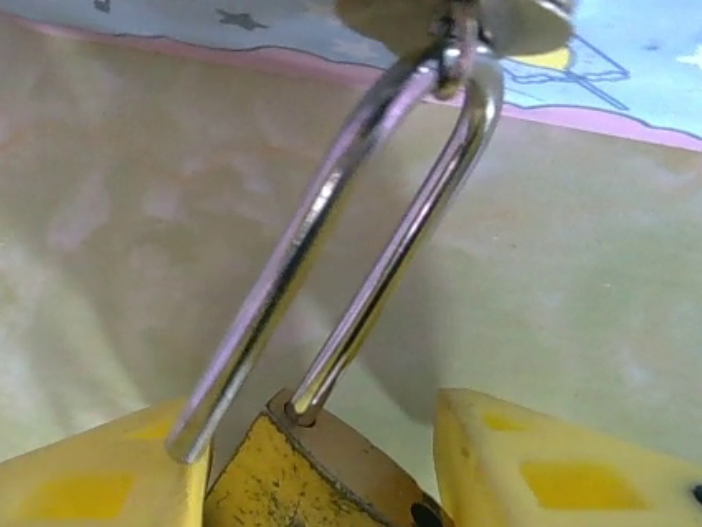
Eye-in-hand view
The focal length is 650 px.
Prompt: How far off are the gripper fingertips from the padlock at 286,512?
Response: about 14 mm

